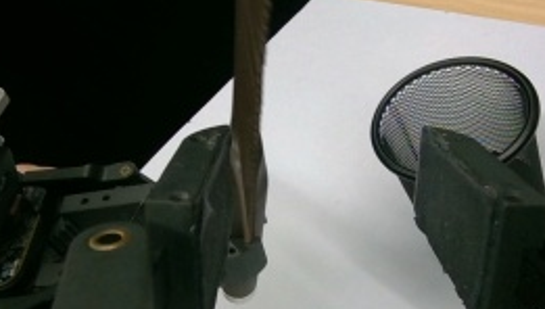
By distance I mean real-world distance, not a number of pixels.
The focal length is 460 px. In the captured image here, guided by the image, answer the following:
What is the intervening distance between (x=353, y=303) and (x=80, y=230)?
0.189 metres

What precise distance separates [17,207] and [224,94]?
36.3cm

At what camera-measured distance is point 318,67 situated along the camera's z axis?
1.612 feet

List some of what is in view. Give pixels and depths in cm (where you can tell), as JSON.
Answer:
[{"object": "comb", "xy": [253, 40]}, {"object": "cup", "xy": [458, 111], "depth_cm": 28.5}]

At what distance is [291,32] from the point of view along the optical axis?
56.5 cm

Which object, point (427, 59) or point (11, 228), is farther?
point (427, 59)

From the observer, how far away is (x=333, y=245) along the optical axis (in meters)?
0.350

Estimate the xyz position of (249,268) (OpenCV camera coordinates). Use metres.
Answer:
(-0.009, 0.047, 0.189)

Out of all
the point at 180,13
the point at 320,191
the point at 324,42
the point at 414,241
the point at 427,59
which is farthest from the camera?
the point at 180,13

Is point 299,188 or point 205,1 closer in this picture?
point 299,188

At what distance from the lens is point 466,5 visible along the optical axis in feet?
1.533

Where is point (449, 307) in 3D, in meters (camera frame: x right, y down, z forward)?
(0.110, 0.095, 0.281)

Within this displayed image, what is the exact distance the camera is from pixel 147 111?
1123 mm

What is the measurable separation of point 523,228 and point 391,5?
1.552 feet

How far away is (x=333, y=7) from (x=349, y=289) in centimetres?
36.1

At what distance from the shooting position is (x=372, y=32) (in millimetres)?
484

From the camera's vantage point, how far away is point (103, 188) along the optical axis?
21.4 centimetres

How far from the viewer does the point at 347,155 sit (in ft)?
1.301
